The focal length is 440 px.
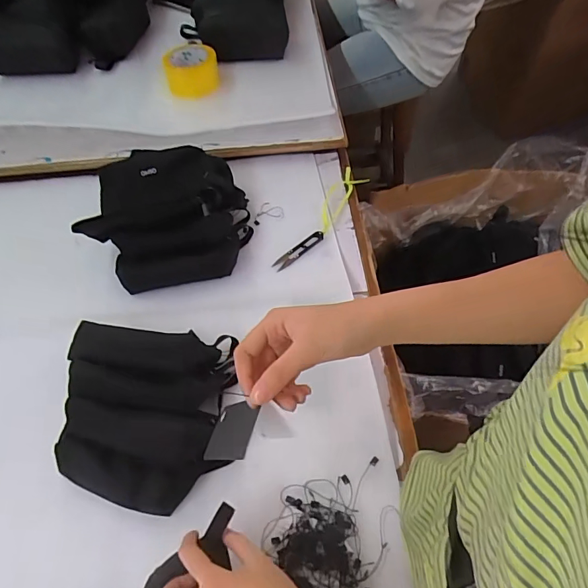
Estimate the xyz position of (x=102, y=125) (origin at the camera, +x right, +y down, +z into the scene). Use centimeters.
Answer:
(-34.7, -30.5, 80.3)

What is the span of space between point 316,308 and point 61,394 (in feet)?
1.523

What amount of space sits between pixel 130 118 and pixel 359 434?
68.1 cm

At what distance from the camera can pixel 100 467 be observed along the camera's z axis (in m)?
0.518

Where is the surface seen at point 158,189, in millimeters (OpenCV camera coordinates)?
(-212, -164, 697)

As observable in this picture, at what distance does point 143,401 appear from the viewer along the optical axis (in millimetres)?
538

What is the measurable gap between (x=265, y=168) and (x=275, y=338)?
551mm

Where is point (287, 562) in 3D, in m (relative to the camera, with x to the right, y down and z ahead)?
(-0.007, 0.291, 0.481)

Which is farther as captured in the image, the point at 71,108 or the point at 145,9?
the point at 145,9

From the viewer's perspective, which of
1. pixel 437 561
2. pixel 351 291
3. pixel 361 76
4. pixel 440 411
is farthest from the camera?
pixel 361 76

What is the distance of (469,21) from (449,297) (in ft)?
3.682

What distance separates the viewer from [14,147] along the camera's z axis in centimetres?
82.7

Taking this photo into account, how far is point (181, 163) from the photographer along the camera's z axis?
714 mm

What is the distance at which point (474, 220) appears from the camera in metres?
1.179

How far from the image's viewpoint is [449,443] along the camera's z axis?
747 millimetres

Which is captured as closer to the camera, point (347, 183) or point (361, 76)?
point (347, 183)

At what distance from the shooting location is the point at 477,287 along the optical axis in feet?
1.237

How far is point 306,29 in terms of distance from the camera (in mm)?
1086

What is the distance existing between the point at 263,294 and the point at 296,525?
325 millimetres

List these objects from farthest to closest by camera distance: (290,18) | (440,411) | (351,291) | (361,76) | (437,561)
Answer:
(361,76) → (290,18) → (440,411) → (351,291) → (437,561)

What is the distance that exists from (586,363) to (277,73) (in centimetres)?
93.1

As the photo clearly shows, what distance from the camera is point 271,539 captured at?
0.498 meters

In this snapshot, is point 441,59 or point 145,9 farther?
point 441,59
